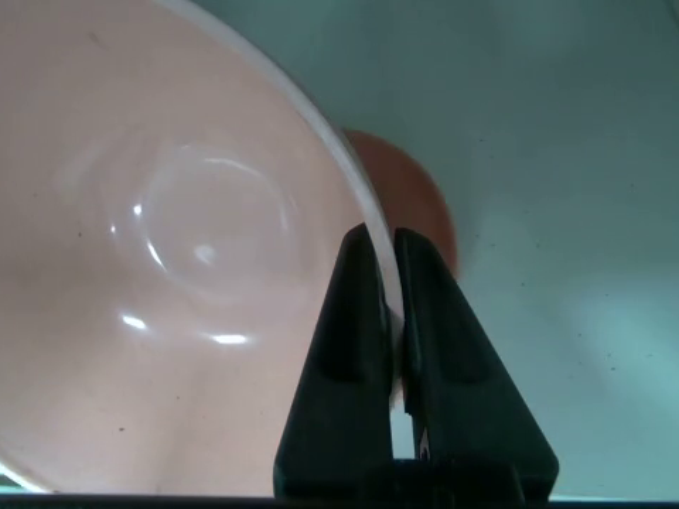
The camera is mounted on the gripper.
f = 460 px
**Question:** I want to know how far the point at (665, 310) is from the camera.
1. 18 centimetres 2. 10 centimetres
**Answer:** 1

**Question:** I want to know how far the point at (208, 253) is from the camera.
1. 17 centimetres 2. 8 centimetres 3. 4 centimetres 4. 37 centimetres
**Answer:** 1

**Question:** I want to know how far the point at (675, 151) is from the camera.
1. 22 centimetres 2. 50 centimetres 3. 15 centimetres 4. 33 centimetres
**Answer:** 1

